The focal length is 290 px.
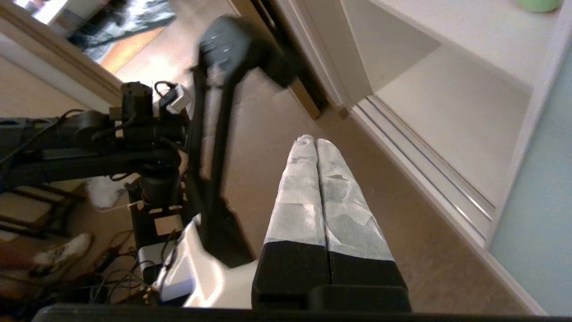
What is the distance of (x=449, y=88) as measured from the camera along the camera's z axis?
950 millimetres

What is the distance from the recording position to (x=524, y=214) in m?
0.378

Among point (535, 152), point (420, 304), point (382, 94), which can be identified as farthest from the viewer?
point (382, 94)

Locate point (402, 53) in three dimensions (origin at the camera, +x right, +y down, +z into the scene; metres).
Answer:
(0.395, -0.376, 0.985)

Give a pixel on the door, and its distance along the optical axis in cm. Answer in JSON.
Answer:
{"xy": [541, 215], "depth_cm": 34.2}

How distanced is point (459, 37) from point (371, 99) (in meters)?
0.621

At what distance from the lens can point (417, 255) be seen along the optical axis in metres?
0.849

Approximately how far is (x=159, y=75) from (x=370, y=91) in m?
1.575

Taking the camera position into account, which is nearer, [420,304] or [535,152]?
[535,152]

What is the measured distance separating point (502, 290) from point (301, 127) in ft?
2.852

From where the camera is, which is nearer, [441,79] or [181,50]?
[441,79]

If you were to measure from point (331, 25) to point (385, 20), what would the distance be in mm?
172

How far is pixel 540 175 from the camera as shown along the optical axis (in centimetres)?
29.9

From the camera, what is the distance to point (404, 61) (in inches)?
39.87

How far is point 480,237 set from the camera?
0.733 meters

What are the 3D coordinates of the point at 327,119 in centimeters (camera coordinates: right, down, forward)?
(16.7, -18.2, 121.8)

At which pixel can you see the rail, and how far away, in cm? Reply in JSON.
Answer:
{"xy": [424, 157], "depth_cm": 89.3}

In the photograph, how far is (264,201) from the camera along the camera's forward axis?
116.0 centimetres

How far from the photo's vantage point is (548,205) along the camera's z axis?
318 mm
